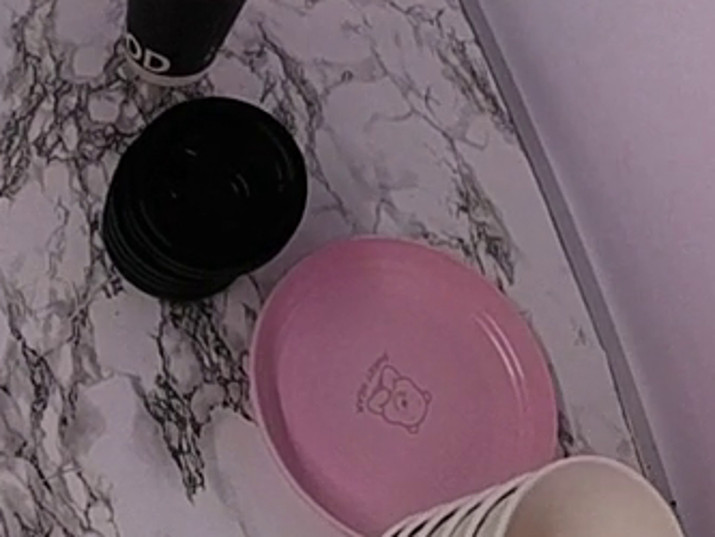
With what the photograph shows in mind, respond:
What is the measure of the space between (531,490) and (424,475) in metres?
0.195

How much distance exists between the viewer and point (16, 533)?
1.046ft

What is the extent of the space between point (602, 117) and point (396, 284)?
0.246m

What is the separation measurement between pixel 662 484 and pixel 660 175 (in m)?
0.235

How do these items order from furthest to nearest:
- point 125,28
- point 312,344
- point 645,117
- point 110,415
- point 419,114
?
point 419,114
point 645,117
point 125,28
point 312,344
point 110,415

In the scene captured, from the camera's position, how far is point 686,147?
504 mm

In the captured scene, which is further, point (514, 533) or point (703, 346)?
point (703, 346)

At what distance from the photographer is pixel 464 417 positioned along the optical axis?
0.447 meters

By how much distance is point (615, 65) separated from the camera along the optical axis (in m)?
0.564

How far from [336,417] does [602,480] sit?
209mm

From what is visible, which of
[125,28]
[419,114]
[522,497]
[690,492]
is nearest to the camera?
[522,497]

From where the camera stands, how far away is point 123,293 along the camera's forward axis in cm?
40.6

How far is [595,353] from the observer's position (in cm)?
53.0

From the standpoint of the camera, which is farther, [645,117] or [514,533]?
[645,117]

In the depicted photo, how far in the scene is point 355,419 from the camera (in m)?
0.419

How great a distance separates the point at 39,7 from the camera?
48.4 centimetres

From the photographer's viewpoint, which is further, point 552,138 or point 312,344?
point 552,138

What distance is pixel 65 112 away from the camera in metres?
0.449

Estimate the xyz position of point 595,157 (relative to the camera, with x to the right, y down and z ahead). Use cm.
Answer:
(19.5, -9.4, 58.7)

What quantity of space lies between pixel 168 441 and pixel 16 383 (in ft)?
0.286

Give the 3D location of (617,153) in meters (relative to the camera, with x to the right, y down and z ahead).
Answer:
(0.206, -0.095, 0.565)

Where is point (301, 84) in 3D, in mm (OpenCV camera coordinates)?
(-42, -137, 542)

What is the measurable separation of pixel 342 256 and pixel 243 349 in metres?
0.084
